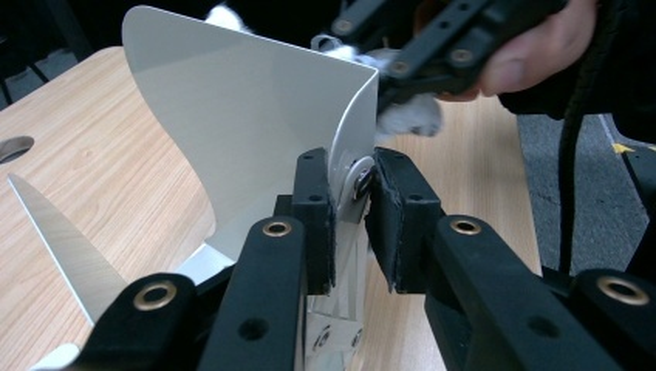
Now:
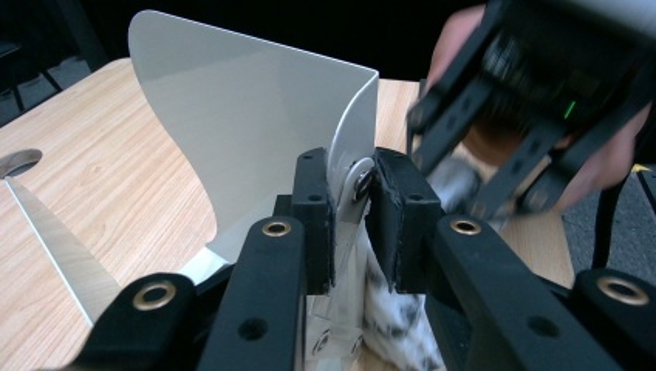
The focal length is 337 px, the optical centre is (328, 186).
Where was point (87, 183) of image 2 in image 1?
[79, 166]
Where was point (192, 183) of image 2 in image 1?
[181, 164]
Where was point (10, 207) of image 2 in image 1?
[6, 190]
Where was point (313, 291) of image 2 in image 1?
on the gripper
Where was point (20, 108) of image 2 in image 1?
[8, 101]
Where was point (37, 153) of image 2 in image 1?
[29, 140]
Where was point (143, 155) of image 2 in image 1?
[133, 139]
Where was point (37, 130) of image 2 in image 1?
[28, 118]
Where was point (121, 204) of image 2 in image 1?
[113, 185]
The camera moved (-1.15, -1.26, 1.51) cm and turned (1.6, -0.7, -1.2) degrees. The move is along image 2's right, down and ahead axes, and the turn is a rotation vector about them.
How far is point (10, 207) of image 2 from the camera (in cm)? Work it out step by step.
In image 1: (6, 190)
Lens distortion: small
With the camera's turn undone = (6, 190) rotated by (-1.6, 0.7, 1.2) degrees = (14, 193)
Parallax in y = 193 − 207 = -14 px
Pixels from centre = 193 − 186 = 7 px
Depth = (focal length × move down − pixels from centre × move ahead) ÷ parallax = (337 × (-1.26) − 7 × 1.51) ÷ (-14) = (-424.62 − 10.57) ÷ (-14) = -435.19 ÷ (-14) = 31.1 cm
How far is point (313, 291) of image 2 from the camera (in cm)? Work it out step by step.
In image 1: it moves with the camera, so can't triangulate
Depth by eye ≈ 8.4 cm
